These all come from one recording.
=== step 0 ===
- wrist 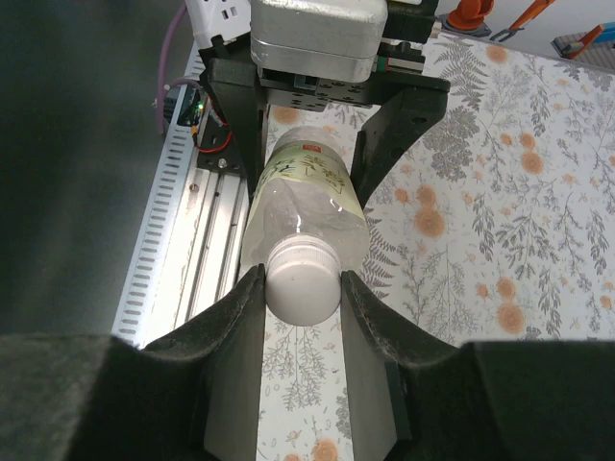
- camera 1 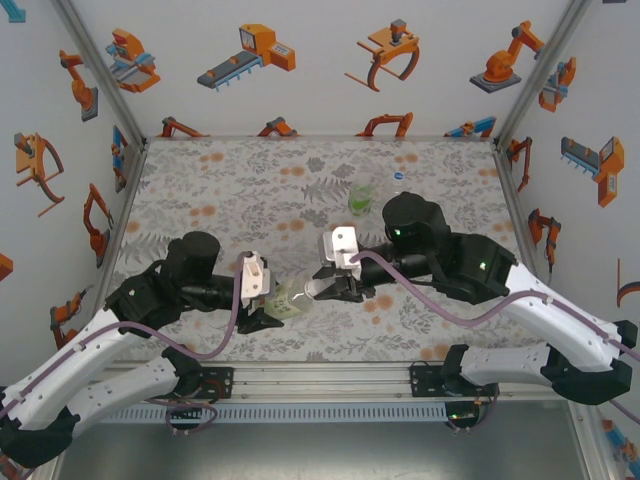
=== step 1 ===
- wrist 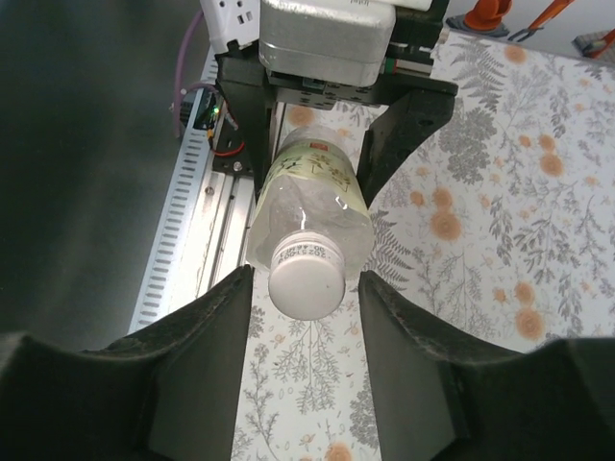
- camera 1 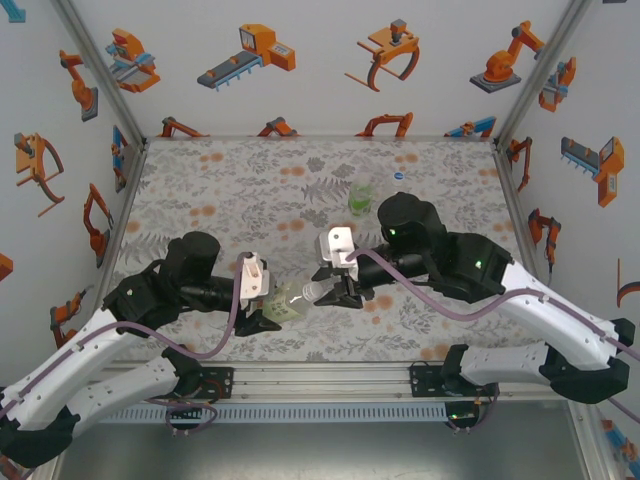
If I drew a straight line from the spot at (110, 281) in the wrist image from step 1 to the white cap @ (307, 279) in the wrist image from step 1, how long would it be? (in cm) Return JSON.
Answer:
{"result_cm": 40.7}
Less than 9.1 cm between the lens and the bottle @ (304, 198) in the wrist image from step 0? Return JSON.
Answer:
{"result": false}
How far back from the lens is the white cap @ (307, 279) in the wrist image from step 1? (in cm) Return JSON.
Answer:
{"result_cm": 14.1}
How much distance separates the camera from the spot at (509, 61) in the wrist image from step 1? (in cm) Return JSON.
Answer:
{"result_cm": 65.6}
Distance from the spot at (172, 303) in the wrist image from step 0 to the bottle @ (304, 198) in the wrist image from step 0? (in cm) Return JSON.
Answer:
{"result_cm": 34.7}
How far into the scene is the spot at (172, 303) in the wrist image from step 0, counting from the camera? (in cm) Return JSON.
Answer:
{"result_cm": 46.1}
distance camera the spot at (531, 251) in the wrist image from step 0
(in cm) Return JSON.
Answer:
{"result_cm": 56.2}
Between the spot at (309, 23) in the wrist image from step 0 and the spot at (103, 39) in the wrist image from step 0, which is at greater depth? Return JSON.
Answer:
{"result": "spot at (103, 39) in the wrist image from step 0"}
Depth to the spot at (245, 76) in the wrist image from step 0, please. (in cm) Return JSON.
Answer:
{"result_cm": 17.0}
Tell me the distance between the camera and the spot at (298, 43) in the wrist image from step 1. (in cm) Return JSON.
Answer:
{"result_cm": 12.0}
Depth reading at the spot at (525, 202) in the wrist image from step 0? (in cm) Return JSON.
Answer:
{"result_cm": 58.7}
